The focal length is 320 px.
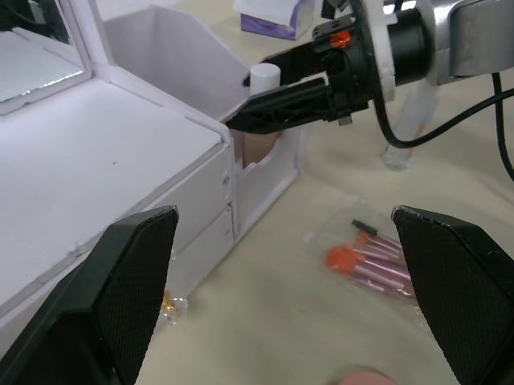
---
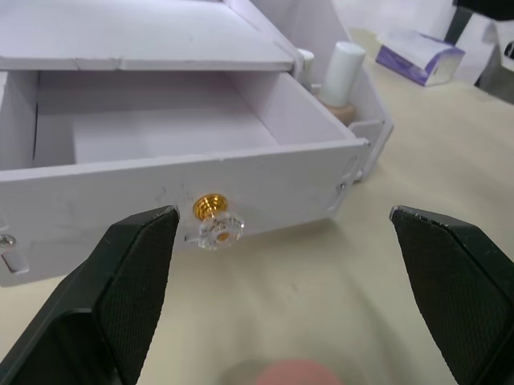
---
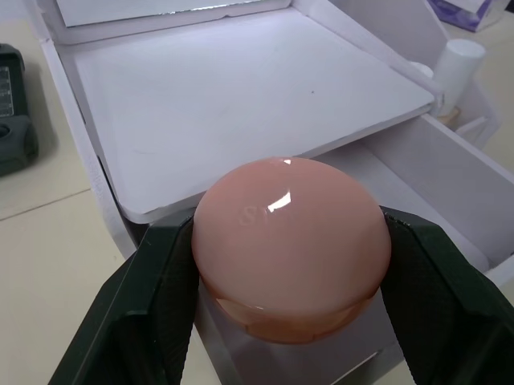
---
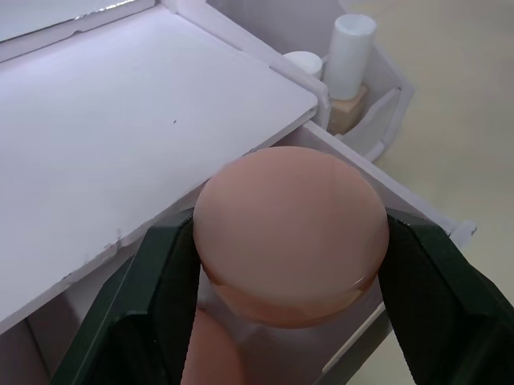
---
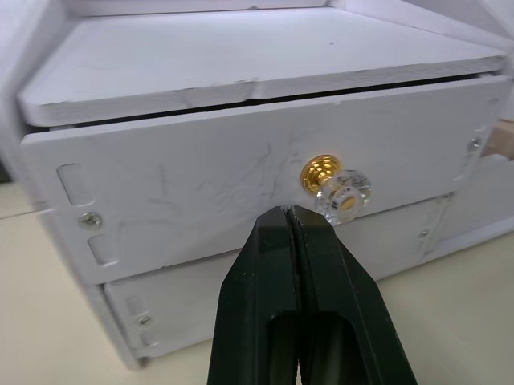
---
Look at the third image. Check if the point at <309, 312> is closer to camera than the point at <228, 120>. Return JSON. {"answer": true}
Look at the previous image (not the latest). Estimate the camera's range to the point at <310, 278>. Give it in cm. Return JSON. {"answer_cm": 7.7}
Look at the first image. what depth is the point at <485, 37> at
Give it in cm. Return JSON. {"answer_cm": 17.8}
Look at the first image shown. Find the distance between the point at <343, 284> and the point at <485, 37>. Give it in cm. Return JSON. {"answer_cm": 19.3}
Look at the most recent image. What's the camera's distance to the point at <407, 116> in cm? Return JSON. {"answer_cm": 9.6}
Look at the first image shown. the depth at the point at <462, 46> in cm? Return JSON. {"answer_cm": 18.5}
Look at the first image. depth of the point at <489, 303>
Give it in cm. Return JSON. {"answer_cm": 6.0}
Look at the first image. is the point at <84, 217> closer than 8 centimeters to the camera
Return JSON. {"answer": false}
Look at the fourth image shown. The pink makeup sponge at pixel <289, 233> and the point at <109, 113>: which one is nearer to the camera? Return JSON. {"answer": "pink makeup sponge at pixel <289, 233>"}
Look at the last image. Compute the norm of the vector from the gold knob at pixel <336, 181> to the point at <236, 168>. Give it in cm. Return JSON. {"answer_cm": 3.0}
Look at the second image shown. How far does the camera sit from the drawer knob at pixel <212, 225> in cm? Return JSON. {"answer_cm": 12.2}
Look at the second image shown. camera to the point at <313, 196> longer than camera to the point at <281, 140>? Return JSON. {"answer": false}
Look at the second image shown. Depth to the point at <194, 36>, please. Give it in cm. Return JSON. {"answer_cm": 20.4}
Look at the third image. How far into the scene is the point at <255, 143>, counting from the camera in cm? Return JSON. {"answer_cm": 13.3}
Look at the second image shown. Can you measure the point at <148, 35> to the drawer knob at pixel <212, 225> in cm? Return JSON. {"answer_cm": 13.8}
